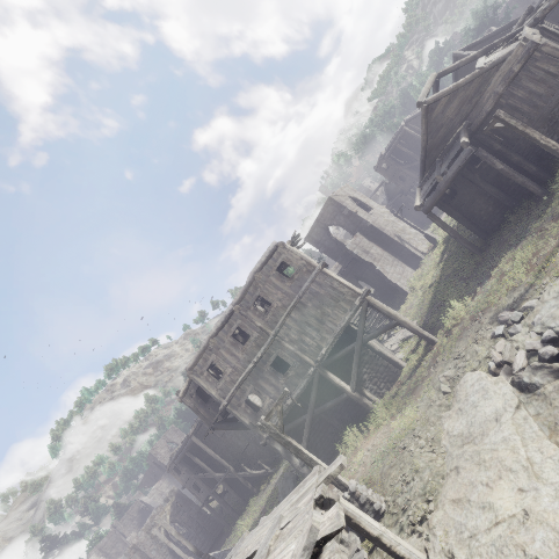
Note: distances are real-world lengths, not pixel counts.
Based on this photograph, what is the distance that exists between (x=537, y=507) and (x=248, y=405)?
51.4 ft

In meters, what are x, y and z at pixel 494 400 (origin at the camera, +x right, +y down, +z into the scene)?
(6.43, 3.58, 10.79)

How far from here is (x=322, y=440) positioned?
22.0 meters

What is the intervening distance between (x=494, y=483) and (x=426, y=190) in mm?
16583

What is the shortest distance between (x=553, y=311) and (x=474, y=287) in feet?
24.4

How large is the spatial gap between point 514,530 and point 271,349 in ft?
48.3

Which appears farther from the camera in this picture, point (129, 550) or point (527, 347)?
point (129, 550)

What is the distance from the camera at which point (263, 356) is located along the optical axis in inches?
822

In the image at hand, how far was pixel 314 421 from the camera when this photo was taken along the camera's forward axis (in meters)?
22.2

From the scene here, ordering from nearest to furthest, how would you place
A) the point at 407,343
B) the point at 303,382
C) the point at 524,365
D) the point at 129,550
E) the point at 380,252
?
1. the point at 524,365
2. the point at 303,382
3. the point at 407,343
4. the point at 380,252
5. the point at 129,550

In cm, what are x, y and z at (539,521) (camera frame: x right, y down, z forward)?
(471, 434, 661)

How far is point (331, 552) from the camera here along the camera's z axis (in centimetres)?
543

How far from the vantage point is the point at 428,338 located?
19205 millimetres

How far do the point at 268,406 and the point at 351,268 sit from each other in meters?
20.4

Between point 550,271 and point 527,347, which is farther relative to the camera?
point 550,271

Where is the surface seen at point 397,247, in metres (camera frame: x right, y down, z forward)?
(11.90, -3.24, 36.20)

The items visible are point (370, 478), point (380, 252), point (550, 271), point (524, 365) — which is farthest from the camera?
point (380, 252)

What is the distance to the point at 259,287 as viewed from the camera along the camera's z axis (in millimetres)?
21134

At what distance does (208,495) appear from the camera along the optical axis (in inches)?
1753

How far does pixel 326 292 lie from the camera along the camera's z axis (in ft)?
66.9

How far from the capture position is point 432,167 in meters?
21.7

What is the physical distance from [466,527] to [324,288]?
525 inches

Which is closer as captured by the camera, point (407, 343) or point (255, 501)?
point (407, 343)
